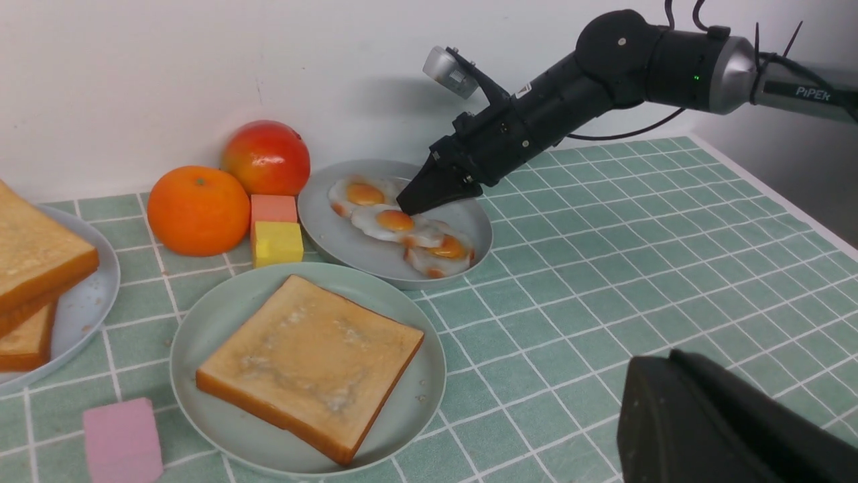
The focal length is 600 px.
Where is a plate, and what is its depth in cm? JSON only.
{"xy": [257, 445], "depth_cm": 37.3}
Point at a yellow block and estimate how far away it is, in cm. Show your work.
Location: (278, 247)
Edges: (254, 244), (302, 244)
Apparent size = 302 - 254 = 48 px
True size ≈ 3.8 cm
Depth = focal length · true size / apparent size = 600 · 3.8 / 48 = 47.5 cm
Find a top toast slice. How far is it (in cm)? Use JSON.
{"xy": [49, 259], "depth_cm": 40.0}
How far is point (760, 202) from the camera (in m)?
0.880
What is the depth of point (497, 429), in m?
0.438
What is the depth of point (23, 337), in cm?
37.6
